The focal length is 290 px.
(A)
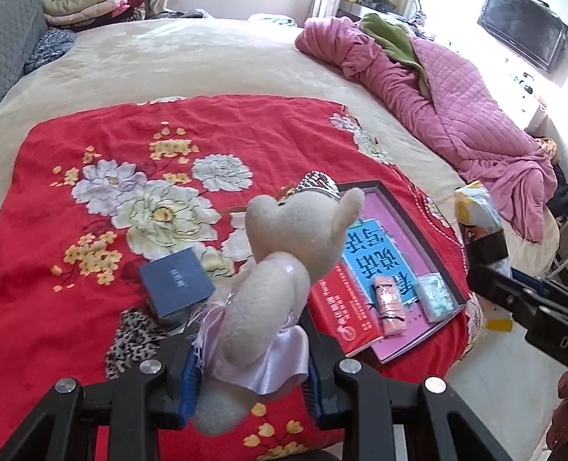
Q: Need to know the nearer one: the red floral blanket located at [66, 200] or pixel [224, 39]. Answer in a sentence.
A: That would be the red floral blanket located at [66, 200].
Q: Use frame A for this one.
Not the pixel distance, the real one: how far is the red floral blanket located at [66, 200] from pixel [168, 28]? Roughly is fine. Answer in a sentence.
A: My estimate is 1228 mm.
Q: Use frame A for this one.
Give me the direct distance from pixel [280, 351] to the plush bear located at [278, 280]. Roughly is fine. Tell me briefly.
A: About 22 mm.
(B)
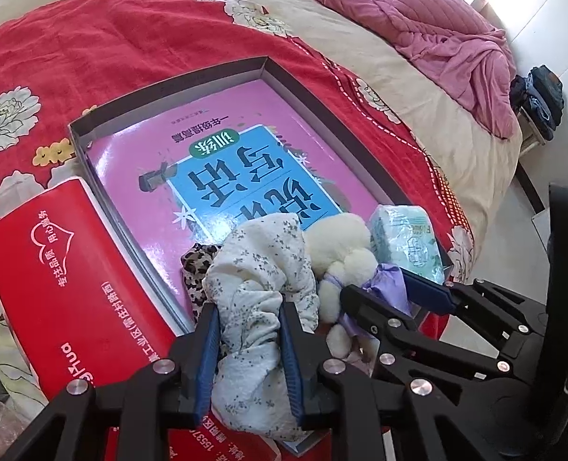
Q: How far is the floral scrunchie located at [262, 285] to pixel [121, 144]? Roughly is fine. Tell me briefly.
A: About 189 mm apart.
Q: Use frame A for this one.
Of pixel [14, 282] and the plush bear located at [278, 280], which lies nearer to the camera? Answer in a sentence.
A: That would be the plush bear located at [278, 280].
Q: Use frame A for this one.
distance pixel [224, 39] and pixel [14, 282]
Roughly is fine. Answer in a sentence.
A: I'd say 1262 mm.
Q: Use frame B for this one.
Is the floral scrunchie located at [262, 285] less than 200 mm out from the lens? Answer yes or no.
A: Yes.
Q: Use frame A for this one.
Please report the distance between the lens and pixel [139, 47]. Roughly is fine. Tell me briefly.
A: About 895 mm.
